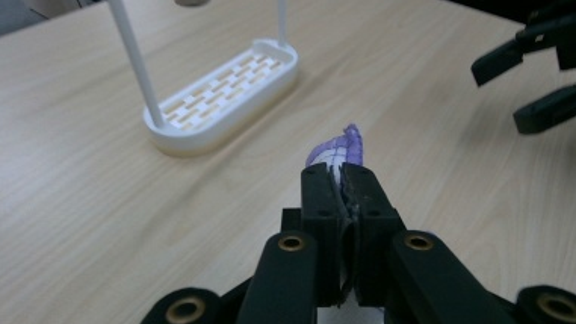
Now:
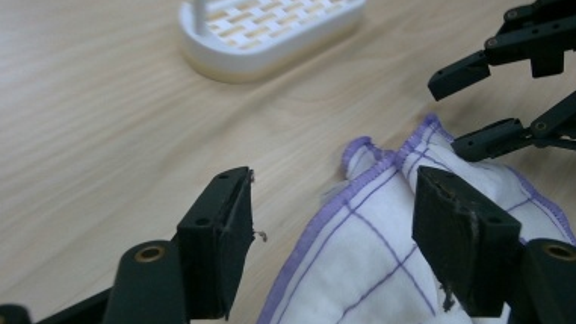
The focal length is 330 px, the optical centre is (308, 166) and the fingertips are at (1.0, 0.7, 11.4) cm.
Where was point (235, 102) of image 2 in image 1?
[197, 171]
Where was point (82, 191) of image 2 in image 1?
[83, 266]
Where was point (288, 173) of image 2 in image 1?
[242, 220]
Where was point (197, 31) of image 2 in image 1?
[156, 125]
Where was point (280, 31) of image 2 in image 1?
[228, 104]
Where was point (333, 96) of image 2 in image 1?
[280, 146]
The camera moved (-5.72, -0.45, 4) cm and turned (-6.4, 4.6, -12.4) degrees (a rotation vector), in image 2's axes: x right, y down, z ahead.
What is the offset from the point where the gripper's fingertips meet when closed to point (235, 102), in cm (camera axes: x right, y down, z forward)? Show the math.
Match in image 1: (197, 171)
Lens distortion: small
Without the rotation = (197, 171) rotated by (6.4, -4.6, 12.4) degrees = (171, 106)
Shift in x = 171 - 235 = -64 px
Pixels from centre = 171 - 308 = -137 px
Depth = (focal length · move right - pixels from centre · move ahead) / shift = (330 · (-5.72) - (-137) · 4) / (-64) = (-1887.6 - (-548)) / (-64) = -1339.6 / (-64) = 20.9 cm
Right of the camera = (x - centre x) · depth / focal length = (235 - 308) · 20.9 / 330 = -4.6 cm
Down from the camera = (y - centre y) · depth / focal length = (102 - 166) · 20.9 / 330 = -4.1 cm
Offset = (right, down, depth) - fingertips = (-4.6, -4.1, 20.9) - (1.0, 0.7, 11.4) = (-5.6, -4.8, 9.5) cm
Between the fingers? no
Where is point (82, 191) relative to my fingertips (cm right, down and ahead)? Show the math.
Match in image 1: (83, 266)
Lens distortion: small
Without the rotation = (83, 266) rotated by (6.4, -4.6, 12.4) degrees = (34, 177)
Shift in x = 34 - 82 = -48 px
Pixels from centre = 34 - 308 = -274 px
Depth = (focal length · move right - pixels from centre · move ahead) / shift = (330 · (-5.72) - (-274) · 4) / (-48) = (-1887.6 - (-1096)) / (-48) = -791.6 / (-48) = 16.5 cm
Right of the camera ≈ -11.5 cm
Down from the camera ≈ 1.2 cm
Offset = (right, down, depth) - fingertips = (-11.5, 1.2, 16.5) - (1.0, 0.7, 11.4) = (-12.5, 0.5, 5.1) cm
Between the fingers? no
